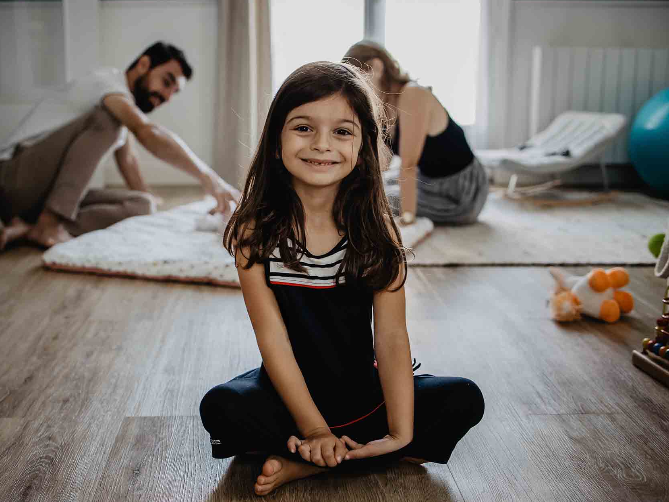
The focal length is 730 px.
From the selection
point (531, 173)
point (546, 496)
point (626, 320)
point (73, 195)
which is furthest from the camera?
point (531, 173)

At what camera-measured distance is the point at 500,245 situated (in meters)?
2.93

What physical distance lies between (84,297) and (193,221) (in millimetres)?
989

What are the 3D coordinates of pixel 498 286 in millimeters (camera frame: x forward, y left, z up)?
(2329, -519, -111)

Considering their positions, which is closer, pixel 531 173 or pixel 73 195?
pixel 73 195

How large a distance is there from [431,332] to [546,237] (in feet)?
4.51

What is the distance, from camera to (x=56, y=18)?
14.0 feet

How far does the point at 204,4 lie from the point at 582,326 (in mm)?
3446

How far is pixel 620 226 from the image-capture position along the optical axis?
3.31 metres

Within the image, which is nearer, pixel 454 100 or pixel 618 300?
pixel 618 300

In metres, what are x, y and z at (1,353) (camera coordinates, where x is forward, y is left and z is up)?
(1.67, 0.77, -0.24)

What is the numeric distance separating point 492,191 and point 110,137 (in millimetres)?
2509

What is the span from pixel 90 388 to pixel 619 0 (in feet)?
14.4

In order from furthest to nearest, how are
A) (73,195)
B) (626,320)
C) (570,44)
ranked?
(570,44) > (73,195) > (626,320)

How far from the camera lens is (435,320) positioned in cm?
197

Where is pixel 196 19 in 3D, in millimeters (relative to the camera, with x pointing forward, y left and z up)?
(4553, 859, 1441)

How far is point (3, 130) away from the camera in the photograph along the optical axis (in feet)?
14.1

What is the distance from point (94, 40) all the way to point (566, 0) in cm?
296

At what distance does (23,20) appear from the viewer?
13.9 feet

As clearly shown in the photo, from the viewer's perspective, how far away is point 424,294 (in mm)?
2226

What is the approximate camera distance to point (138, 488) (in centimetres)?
111

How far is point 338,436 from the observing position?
1.19 metres
